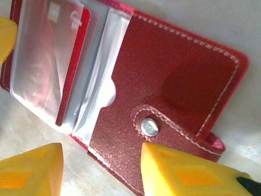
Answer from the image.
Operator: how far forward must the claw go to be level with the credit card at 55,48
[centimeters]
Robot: around 7.2 centimeters
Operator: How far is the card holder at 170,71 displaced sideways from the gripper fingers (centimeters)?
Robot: right by 3.5 centimeters
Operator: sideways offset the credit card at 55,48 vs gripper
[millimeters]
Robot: left by 30 millimeters
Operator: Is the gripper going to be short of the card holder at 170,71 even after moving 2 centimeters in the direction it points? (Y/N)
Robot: Y
